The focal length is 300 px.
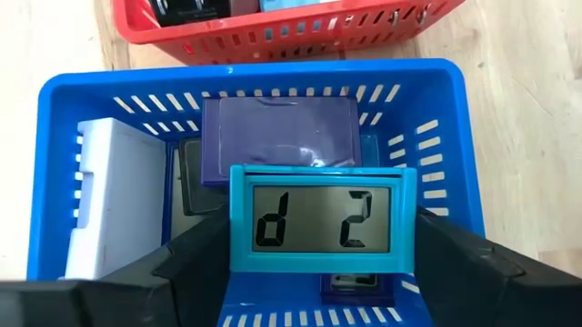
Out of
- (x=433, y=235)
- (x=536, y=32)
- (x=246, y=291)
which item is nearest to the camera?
(x=433, y=235)

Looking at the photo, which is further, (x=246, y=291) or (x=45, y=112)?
(x=246, y=291)

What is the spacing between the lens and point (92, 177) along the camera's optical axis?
9.9 centimetres

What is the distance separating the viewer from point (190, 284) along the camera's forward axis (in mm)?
65

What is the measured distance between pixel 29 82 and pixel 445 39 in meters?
0.22

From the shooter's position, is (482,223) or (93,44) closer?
(482,223)

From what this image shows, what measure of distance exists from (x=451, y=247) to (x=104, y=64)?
0.17 metres

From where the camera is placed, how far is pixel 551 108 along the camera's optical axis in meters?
0.16

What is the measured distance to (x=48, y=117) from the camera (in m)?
0.09

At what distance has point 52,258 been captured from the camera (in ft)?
0.30

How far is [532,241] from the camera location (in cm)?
14.7

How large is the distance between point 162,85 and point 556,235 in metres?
0.20

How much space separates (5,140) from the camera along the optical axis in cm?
14.7

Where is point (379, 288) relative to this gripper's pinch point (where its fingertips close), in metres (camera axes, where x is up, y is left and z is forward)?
(-0.037, -0.029, 0.025)

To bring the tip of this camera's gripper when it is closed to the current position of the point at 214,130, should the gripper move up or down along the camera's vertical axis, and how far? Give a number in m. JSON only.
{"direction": "up", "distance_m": 0.032}

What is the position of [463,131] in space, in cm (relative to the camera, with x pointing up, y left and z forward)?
(1.2, -5.9, 10.1)

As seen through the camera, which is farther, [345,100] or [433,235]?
[345,100]

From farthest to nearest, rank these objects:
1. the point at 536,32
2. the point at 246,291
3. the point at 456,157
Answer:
the point at 536,32, the point at 246,291, the point at 456,157

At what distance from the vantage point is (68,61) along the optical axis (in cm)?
15.2

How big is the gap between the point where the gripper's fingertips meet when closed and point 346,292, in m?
0.05

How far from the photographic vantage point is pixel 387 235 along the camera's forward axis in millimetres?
93

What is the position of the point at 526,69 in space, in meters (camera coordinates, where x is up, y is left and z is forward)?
(0.053, -0.127, 0.159)

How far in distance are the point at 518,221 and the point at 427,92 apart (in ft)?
0.30

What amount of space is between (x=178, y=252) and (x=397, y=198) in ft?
0.22

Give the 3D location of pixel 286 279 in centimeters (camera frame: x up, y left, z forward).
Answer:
(-5.4, 0.3, 14.1)

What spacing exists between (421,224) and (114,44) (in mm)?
169

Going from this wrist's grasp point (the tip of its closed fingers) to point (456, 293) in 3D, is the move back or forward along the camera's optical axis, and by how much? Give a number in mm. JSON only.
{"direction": "back", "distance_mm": 36}
